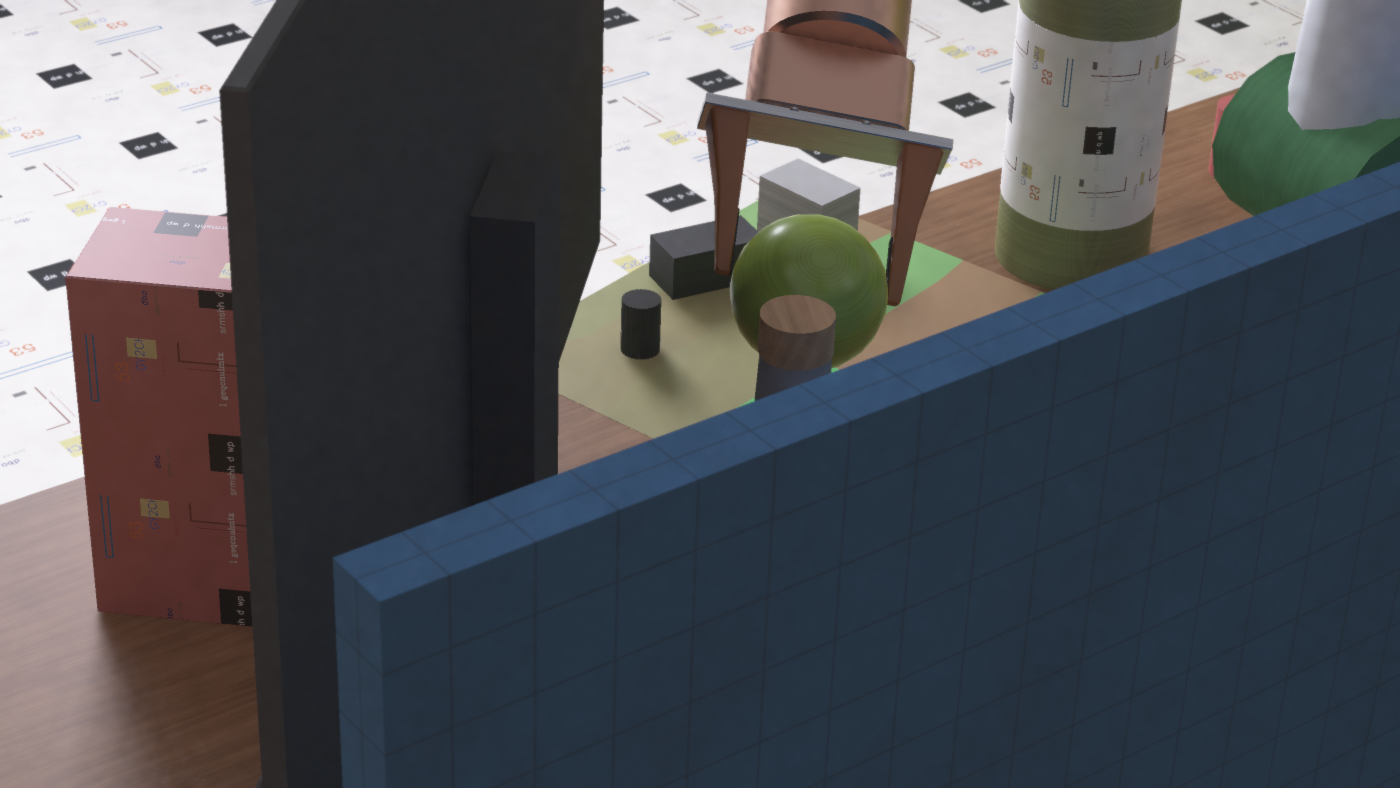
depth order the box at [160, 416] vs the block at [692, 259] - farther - the block
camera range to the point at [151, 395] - 1.27 meters
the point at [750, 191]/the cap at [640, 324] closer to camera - the cap at [640, 324]
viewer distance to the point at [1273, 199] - 1.41 meters
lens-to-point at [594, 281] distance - 3.45 meters
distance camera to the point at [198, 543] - 1.31 meters
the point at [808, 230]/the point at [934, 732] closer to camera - the point at [934, 732]
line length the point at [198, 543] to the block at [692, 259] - 0.39 meters
